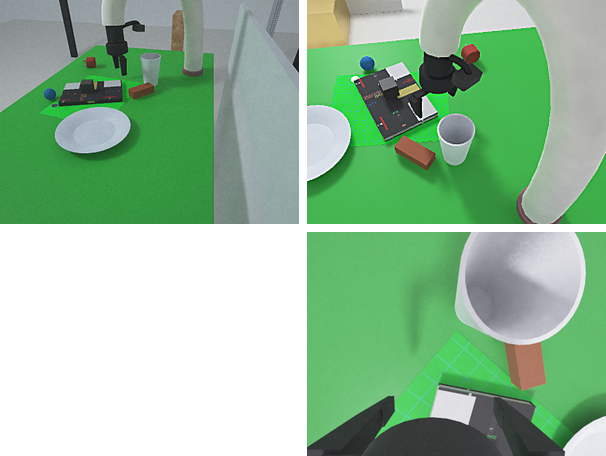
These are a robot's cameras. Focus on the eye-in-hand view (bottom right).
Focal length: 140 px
What translation, sideways and vertical only, points the jaws at the block seen at (525, 365)? A rough figure will do. Spell it out.
ten centimetres right; three centimetres up

Teleop check — nudging the hand 9 centimetres forward, would it still be short of the block seen at (525, 365)? Reply YES or NO.
NO

